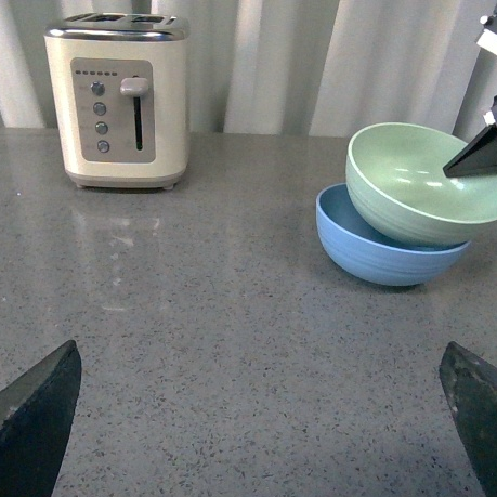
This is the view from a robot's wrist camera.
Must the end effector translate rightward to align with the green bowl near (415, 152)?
yes

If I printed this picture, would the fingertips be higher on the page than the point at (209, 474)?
yes

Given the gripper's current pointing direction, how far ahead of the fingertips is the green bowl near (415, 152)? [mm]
approximately 344 mm

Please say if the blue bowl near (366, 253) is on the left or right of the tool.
right

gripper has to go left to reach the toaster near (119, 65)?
yes

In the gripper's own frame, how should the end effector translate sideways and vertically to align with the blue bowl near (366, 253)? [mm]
right by 113 mm, down by 96 mm

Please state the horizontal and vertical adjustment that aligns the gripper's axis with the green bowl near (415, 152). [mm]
right by 187 mm, down by 45 mm

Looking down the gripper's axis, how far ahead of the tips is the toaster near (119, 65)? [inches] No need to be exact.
approximately 16 in

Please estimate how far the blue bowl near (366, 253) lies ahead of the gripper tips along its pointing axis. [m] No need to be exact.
approximately 0.23 m

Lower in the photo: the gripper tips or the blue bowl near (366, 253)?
the gripper tips

